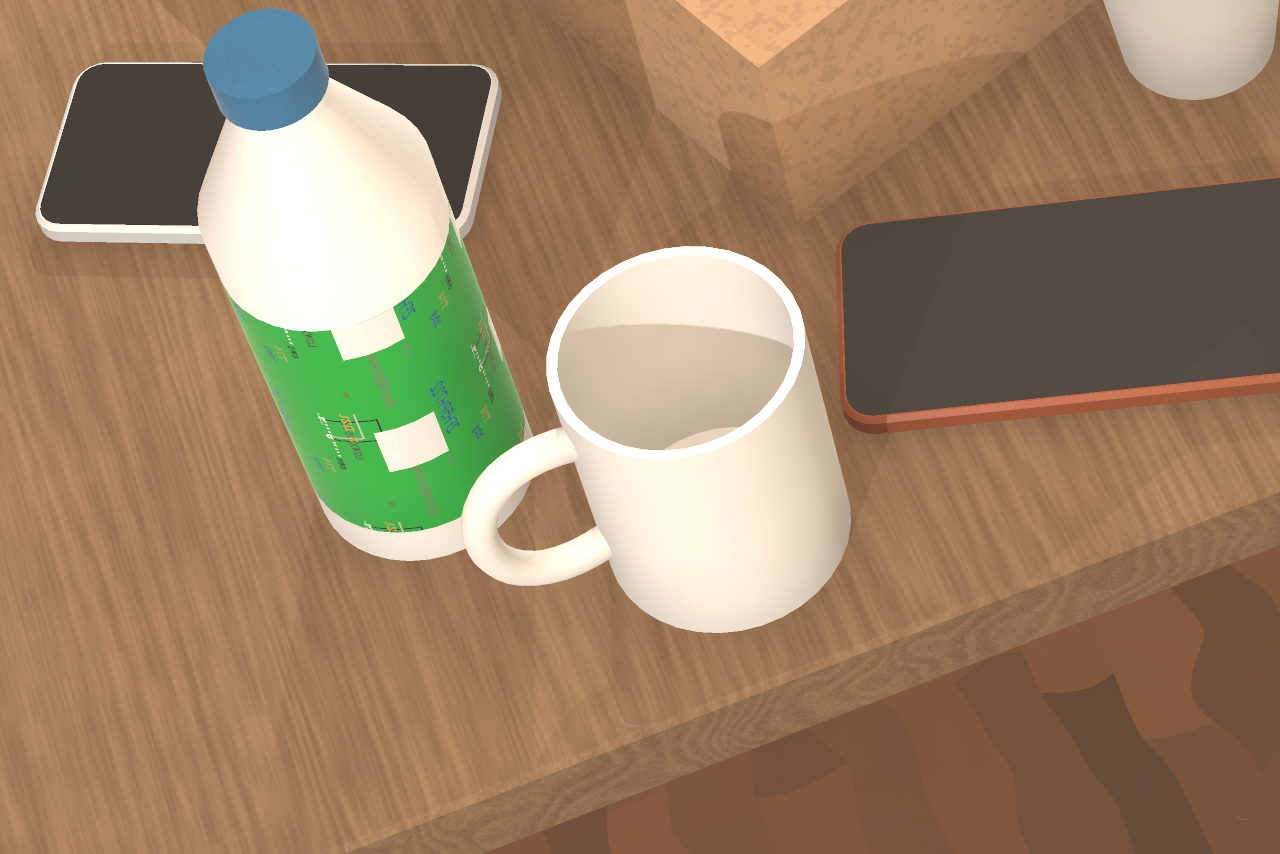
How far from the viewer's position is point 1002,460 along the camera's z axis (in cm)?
115.7

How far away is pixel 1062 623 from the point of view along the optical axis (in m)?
1.152

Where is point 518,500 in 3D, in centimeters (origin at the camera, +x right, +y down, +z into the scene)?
(-3.5, 2.1, 117.8)

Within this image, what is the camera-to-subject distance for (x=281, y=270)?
106.8 cm

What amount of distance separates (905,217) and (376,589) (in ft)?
0.637

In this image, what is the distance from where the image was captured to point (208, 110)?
1279 millimetres

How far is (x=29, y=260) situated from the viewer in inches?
49.91

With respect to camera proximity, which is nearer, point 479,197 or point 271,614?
point 271,614

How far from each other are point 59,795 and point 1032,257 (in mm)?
320

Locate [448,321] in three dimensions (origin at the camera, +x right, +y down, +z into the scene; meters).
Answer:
(-0.052, -0.029, 1.106)

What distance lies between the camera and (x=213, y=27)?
4.298ft

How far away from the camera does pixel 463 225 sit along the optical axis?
1235 millimetres

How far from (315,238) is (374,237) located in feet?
0.052

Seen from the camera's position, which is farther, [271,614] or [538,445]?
[271,614]

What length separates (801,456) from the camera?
1.099 metres

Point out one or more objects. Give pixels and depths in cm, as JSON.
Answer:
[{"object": "mug", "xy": [672, 388], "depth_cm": 115.7}]

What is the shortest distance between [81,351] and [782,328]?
246mm
